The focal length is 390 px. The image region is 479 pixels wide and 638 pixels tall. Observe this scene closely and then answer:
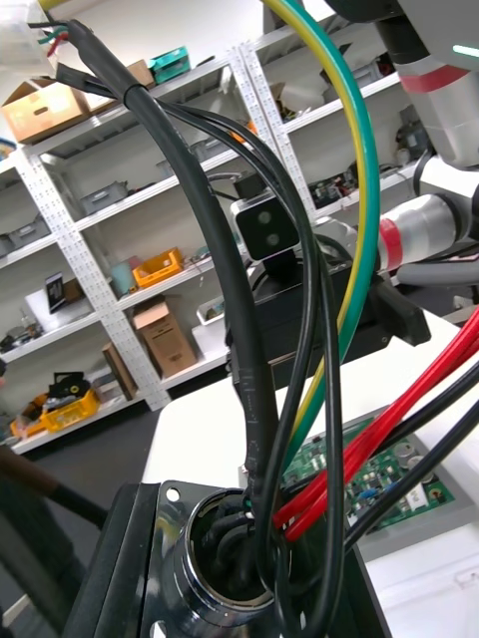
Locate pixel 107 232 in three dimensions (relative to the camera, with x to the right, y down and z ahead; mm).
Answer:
(-901, -594, 2730)

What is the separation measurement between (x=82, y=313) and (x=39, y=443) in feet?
3.401

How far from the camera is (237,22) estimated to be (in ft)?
8.061

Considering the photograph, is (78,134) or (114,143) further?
(114,143)

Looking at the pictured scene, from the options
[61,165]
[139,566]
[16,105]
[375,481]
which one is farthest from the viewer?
[61,165]

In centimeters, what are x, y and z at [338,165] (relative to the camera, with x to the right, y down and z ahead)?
(74.2, -110.1, 282.4)

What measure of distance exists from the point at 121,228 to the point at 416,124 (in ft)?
6.839

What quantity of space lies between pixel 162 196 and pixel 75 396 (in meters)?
1.551

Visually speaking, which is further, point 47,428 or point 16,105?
point 47,428

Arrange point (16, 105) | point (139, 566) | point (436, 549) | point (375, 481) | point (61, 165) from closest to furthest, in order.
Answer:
point (139, 566) → point (436, 549) → point (375, 481) → point (16, 105) → point (61, 165)

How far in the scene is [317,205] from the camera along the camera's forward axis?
2.596m

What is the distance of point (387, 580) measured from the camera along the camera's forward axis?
0.316 metres

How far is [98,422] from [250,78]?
2533 mm

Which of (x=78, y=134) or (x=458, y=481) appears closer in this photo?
(x=458, y=481)

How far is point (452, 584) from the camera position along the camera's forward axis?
31.5cm

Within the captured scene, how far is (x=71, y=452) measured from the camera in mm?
2660

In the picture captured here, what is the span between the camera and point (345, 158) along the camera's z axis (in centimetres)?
281.6

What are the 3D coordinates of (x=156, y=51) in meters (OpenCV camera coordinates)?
(-0.508, -1.694, 2.457)

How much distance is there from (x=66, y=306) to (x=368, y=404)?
240.1 cm

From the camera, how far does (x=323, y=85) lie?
8.656 feet

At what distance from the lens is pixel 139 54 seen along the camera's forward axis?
8.048ft

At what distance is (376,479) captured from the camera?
373 millimetres

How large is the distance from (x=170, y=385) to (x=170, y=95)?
1.811 m
